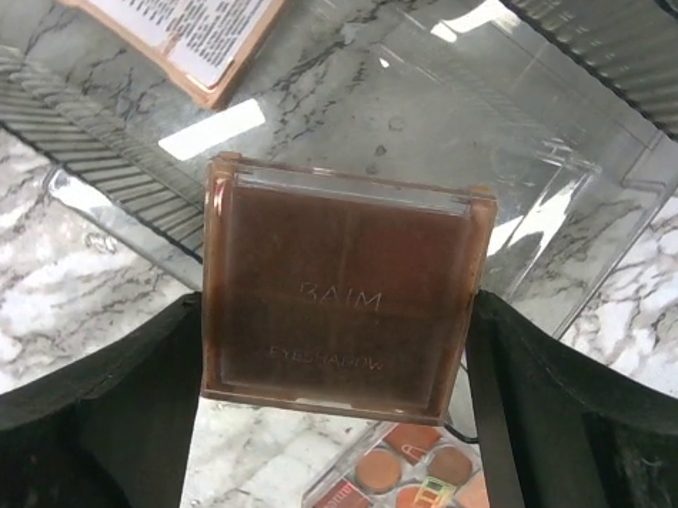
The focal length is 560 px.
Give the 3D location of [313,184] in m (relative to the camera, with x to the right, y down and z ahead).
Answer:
(-0.006, -0.016, 0.132)

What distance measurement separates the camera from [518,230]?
0.708ft

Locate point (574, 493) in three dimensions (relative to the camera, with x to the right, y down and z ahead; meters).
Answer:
(0.035, 0.036, 0.083)

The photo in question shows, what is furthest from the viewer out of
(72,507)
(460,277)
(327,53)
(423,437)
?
(423,437)

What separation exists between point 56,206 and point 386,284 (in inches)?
5.74

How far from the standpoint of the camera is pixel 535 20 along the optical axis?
14.3cm

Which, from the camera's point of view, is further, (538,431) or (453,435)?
(453,435)

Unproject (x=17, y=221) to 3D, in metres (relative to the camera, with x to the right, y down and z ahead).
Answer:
(-0.122, -0.012, 0.218)

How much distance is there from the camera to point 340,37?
203mm

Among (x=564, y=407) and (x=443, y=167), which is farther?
(x=443, y=167)

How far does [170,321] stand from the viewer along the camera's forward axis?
12.6 centimetres

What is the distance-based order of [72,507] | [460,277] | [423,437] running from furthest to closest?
1. [423,437]
2. [460,277]
3. [72,507]

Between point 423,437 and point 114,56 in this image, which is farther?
point 423,437

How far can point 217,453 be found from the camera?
235 millimetres

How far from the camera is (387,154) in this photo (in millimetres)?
211

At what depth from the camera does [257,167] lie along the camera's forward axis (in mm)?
134

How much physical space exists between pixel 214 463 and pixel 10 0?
0.19 m

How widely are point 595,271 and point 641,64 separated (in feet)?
0.37

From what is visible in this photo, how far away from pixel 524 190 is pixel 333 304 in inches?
4.34

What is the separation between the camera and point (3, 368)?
9.02 inches

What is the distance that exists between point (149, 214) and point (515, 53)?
0.14 meters

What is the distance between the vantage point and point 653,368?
0.23m

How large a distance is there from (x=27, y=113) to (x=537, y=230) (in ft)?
0.61
